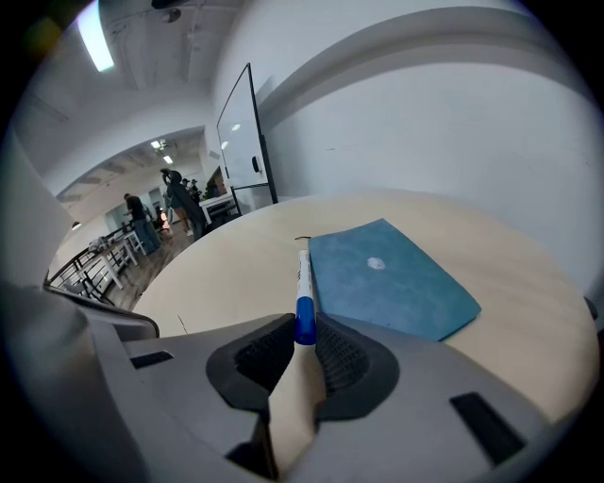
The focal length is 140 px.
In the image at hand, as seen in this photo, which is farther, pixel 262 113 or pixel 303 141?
pixel 262 113

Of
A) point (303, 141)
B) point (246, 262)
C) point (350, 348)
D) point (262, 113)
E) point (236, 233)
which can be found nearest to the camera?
point (350, 348)

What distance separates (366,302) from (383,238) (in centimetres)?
12.5

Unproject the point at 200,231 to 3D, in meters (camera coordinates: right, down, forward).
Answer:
(-1.023, -0.109, 1.219)

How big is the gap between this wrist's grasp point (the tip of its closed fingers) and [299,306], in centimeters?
1.7

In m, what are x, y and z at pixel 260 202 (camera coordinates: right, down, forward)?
(-0.652, -0.602, 2.034)

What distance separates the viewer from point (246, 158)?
107.0cm

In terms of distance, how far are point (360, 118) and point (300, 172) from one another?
25.25 inches

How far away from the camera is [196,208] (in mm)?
1224

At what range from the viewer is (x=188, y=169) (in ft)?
10.78

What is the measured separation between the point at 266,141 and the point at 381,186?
128.1 centimetres

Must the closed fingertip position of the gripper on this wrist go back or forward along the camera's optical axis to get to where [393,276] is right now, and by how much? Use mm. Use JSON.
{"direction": "forward", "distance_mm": 34}

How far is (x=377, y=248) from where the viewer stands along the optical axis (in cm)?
19.1

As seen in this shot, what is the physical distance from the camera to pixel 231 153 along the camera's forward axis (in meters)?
1.34

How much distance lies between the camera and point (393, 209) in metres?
0.35

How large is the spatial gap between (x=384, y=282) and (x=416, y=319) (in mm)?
51

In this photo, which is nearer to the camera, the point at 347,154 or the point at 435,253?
the point at 435,253

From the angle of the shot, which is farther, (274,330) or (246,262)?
(246,262)

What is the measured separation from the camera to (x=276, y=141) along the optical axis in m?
1.20

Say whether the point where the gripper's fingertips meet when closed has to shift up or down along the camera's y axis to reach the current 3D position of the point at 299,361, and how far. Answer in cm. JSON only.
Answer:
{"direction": "down", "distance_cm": 4.4}

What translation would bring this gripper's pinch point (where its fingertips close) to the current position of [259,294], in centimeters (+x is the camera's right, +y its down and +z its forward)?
(-5.2, 1.4, 6.7)

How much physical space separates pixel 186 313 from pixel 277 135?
4.847ft

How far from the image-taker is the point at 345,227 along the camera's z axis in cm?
30.3

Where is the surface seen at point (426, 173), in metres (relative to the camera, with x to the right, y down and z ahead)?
(0.550, -0.316, 0.493)

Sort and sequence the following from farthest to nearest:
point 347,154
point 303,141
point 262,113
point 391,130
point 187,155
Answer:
point 187,155, point 262,113, point 303,141, point 347,154, point 391,130

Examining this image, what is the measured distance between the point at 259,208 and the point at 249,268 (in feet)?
7.00

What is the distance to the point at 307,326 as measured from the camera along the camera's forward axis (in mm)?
106
